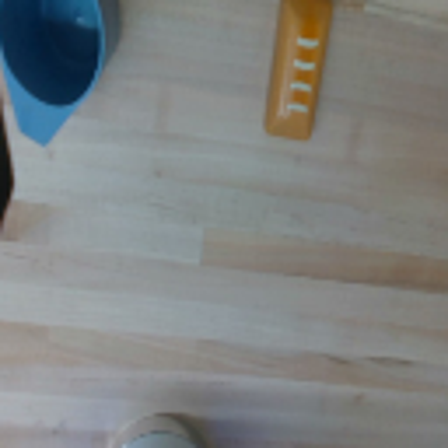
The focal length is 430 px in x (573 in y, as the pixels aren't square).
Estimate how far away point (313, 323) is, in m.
0.523
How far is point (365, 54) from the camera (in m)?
0.439
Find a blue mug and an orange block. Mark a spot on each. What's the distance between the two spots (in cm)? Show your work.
Blue mug: pixel (54, 54), depth ~ 39.0 cm
Orange block: pixel (302, 26), depth ~ 39.5 cm
Difference in the image plane ~ 22.4 cm
Depth difference = 39.5 - 39.0 = 0.5 cm
Distance = sqrt(difference in the image plane**2 + depth difference**2) = sqrt(22.4**2 + 0.5**2) = 22.4 cm
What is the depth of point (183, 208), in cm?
46.2
